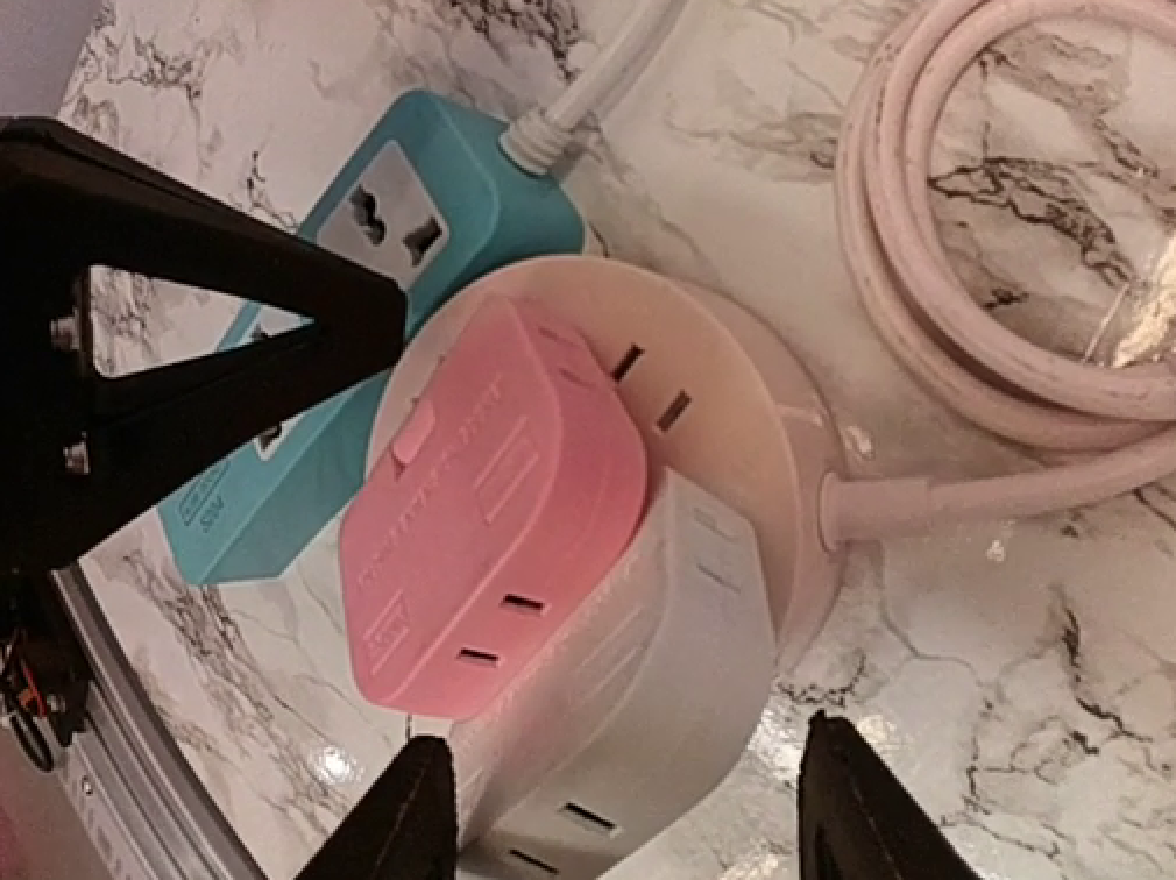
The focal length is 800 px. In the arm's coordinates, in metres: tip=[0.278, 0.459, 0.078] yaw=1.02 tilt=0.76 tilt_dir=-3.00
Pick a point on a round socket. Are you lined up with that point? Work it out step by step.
Round socket: pixel (781, 443)
Going straight down, the gripper lands at: (618, 771)
Offset right in the picture: about 0.008 m
Offset up in the picture: about 0.042 m
Picture right, in the arm's axes = (cos(yaw), sin(yaw)) = (cos(1.02), sin(1.02)) = (0.523, 0.852)
Picture up, in the arm's axes = (-sin(yaw), cos(yaw)) = (-0.852, 0.523)
Move = offset right * picture right + offset up * picture up = 0.008 * (0.523, 0.852) + 0.042 * (-0.852, 0.523) = (-0.032, 0.029) m
Target = tip + move = (0.278, 0.459) + (-0.032, 0.029) = (0.246, 0.488) m
Length of the move = sqrt((-0.032)^2 + 0.029^2) = 0.043 m
Lined up (within 0.02 m)? 0.043 >= 0.02, so no
